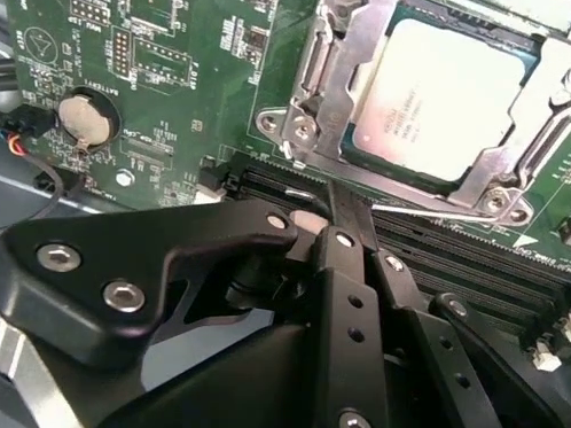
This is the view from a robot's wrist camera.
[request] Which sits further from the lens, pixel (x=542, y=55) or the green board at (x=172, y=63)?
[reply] green board at (x=172, y=63)
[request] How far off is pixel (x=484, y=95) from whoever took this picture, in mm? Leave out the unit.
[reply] 131
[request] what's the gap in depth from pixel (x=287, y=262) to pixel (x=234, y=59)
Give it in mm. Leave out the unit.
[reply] 36
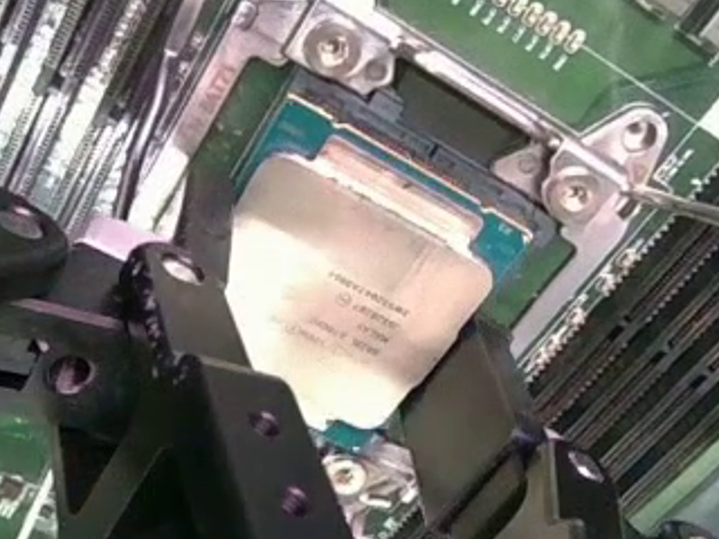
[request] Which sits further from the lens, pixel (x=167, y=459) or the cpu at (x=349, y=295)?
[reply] cpu at (x=349, y=295)
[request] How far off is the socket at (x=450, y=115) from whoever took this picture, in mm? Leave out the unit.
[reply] 147
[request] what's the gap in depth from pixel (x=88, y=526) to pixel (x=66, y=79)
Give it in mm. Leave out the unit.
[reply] 44
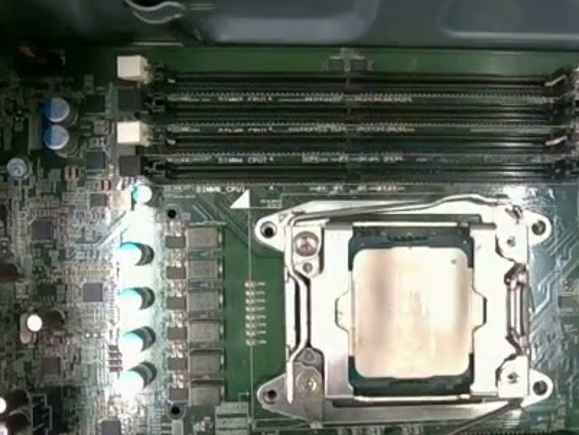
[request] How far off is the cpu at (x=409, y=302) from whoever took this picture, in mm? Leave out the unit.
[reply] 188
